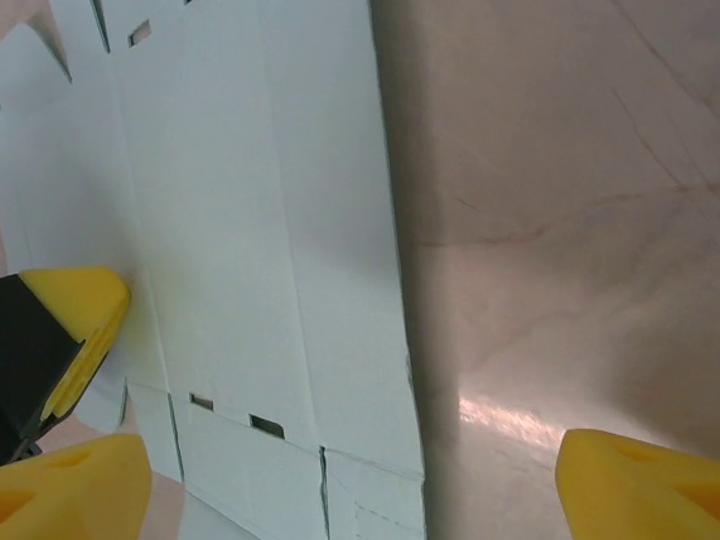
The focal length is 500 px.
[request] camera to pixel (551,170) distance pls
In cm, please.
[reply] 10.4
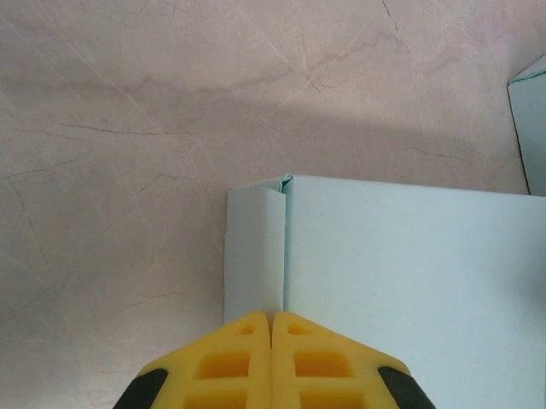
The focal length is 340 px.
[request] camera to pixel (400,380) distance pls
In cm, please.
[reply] 5.9
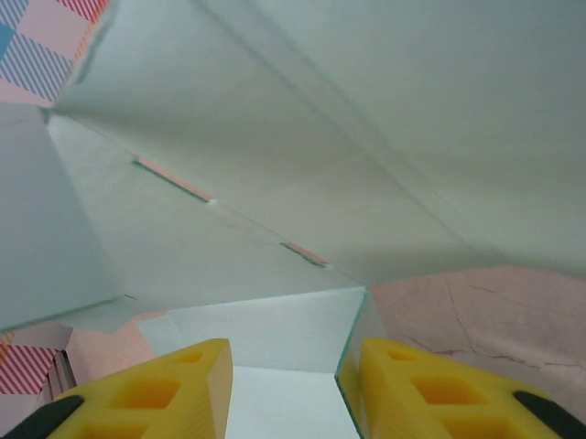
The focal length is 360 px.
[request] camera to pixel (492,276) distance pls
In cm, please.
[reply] 15.5
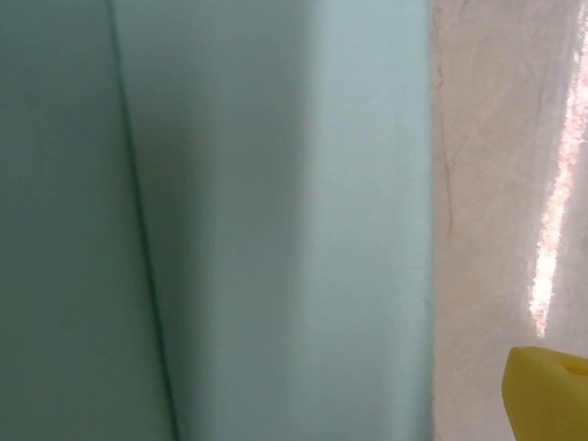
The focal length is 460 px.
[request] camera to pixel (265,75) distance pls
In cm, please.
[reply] 15.6
